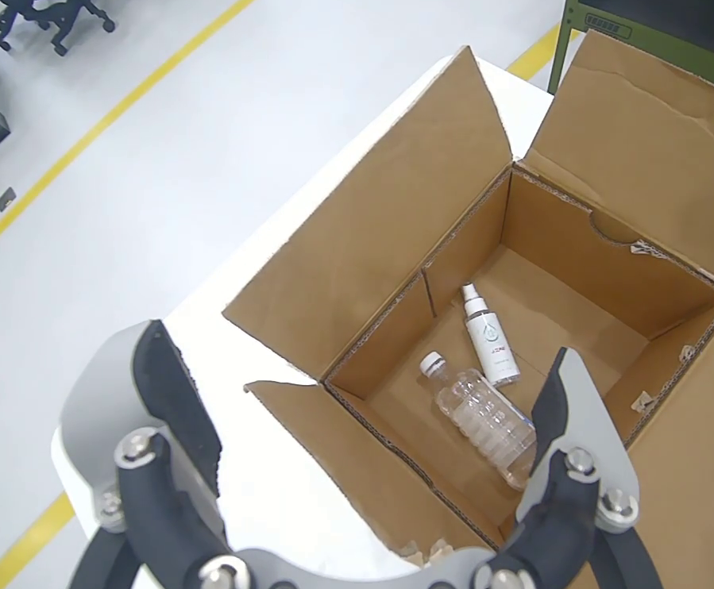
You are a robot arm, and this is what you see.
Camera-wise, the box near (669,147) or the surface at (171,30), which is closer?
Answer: The box near (669,147).
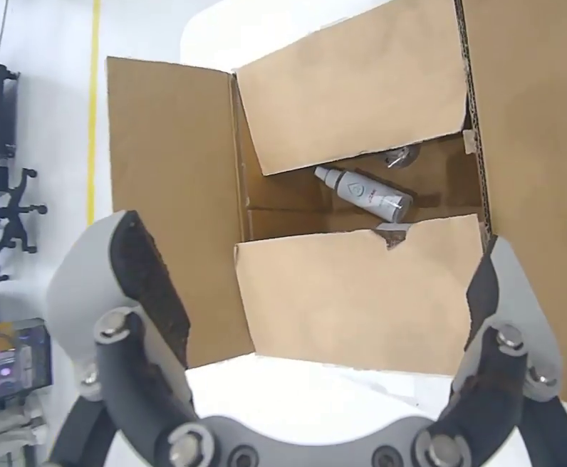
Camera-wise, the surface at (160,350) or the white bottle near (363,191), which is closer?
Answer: The surface at (160,350).
